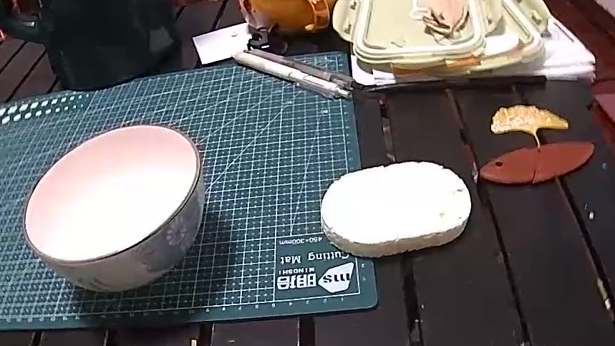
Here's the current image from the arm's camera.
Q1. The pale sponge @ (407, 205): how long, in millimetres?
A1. Roughly 95mm.

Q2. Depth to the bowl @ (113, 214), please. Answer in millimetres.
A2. Roughly 298mm.

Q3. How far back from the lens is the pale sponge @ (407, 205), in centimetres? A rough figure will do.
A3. Roughly 33cm.

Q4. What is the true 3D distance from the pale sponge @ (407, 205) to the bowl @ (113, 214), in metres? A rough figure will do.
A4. Roughly 0.18m.

